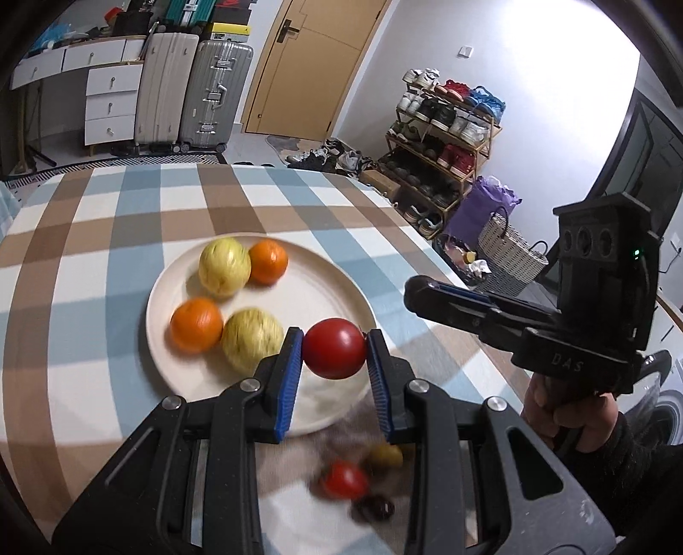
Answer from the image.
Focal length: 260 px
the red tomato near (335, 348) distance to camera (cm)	11
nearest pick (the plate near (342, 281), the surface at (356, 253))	plate near (342, 281)
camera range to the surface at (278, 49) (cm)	196
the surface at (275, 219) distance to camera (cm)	42
